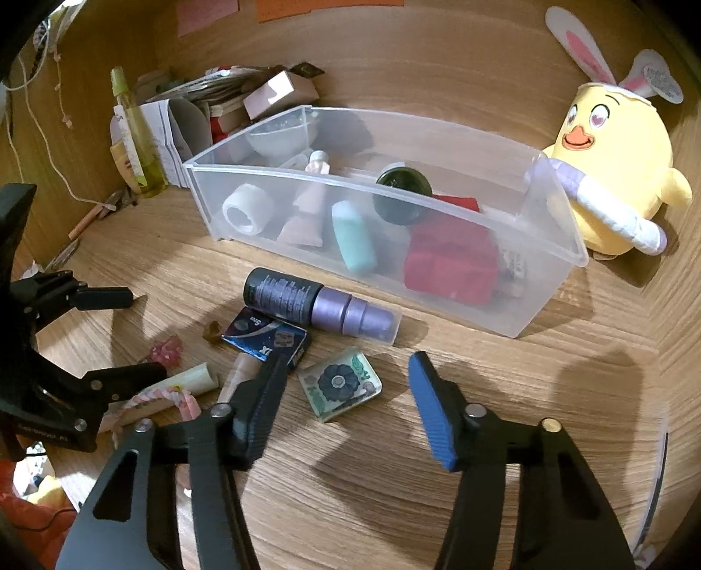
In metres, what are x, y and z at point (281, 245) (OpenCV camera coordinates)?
(-0.045, -0.033, 0.188)

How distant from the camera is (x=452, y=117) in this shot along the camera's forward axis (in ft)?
0.872

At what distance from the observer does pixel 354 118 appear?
0.233 m

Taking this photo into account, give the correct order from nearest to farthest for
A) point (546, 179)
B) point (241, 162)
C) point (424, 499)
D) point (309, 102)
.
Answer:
point (424, 499) < point (546, 179) < point (241, 162) < point (309, 102)

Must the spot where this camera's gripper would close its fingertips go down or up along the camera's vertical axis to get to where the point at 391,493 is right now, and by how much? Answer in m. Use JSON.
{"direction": "down", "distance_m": 0.055}

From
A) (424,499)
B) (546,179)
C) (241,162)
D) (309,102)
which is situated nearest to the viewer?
(424,499)

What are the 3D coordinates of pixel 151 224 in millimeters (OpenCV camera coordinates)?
(-233, -81, 258)

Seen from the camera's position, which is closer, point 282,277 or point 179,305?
point 282,277

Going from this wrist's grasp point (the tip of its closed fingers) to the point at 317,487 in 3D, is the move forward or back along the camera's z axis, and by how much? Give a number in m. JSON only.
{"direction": "back", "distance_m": 0.029}

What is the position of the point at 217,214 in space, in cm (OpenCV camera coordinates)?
(-10.3, -6.2, 19.4)

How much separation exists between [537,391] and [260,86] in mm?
396

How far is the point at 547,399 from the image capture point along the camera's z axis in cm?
11.5

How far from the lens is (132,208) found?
0.300 meters

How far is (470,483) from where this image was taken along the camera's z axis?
0.154ft

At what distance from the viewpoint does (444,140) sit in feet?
0.689

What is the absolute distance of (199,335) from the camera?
6.21 inches

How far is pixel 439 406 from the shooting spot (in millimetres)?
77

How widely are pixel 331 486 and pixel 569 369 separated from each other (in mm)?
156

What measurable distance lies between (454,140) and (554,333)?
0.184 meters

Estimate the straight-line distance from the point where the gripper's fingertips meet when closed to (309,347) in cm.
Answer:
3.0

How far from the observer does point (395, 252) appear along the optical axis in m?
0.141

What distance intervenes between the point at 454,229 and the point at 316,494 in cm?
13.5

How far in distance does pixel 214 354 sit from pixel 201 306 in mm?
44

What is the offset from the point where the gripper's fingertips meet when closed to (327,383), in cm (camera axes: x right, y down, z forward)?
(-0.9, 0.7, -0.6)

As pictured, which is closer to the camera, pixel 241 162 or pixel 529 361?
pixel 529 361

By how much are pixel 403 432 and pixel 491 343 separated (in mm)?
74

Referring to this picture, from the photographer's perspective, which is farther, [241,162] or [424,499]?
[241,162]
